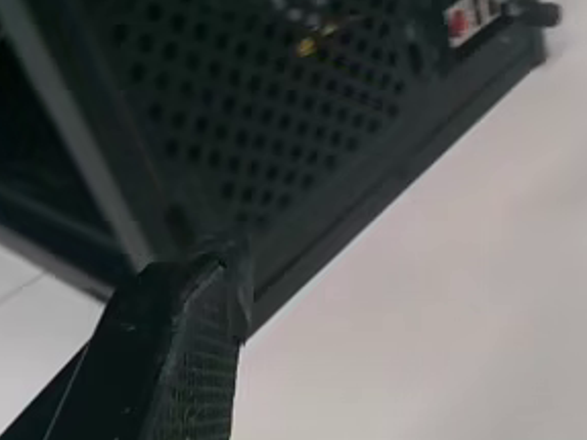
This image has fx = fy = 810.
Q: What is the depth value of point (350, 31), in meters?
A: about 0.235 meters
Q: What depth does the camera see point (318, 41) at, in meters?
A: about 0.227 meters
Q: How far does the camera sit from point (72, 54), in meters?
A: about 0.181 meters
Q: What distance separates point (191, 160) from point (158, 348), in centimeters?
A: about 13.6 centimeters
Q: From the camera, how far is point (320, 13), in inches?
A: about 8.9 inches
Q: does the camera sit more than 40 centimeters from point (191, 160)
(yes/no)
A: no
